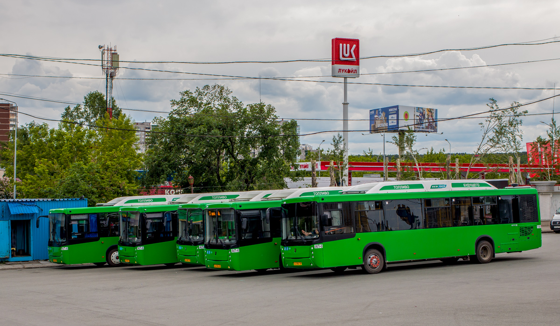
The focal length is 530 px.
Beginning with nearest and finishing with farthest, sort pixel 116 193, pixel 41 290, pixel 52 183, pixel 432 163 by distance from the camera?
1. pixel 41 290
2. pixel 116 193
3. pixel 52 183
4. pixel 432 163

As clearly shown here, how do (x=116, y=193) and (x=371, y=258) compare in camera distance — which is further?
(x=116, y=193)

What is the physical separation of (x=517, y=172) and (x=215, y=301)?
3803cm

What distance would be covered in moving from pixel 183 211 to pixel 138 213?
2512mm

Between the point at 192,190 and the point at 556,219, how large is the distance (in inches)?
975

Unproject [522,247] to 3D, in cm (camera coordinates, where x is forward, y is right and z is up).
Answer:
(2061, 940, -326)

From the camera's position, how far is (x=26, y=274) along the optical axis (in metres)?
22.2

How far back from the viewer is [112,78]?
69688mm

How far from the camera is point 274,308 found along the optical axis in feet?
36.8

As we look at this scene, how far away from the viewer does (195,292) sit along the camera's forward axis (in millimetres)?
14578

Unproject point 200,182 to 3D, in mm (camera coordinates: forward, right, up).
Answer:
(40719, -6082, -1480)

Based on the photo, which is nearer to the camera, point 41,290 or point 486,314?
point 486,314

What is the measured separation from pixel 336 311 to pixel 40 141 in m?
52.6

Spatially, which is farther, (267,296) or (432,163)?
(432,163)

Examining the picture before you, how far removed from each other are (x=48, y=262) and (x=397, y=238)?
19.3 m

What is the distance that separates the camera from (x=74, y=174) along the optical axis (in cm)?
3675

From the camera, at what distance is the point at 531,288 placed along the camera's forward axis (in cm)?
1307

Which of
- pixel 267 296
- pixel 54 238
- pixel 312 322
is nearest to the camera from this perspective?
pixel 312 322

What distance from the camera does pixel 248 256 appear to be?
18.5m

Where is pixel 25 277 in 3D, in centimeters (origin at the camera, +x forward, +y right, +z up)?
(2073, -989, -444)

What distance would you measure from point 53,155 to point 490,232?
4699 centimetres

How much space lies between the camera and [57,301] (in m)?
13.2

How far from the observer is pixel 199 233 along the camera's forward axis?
2055 centimetres
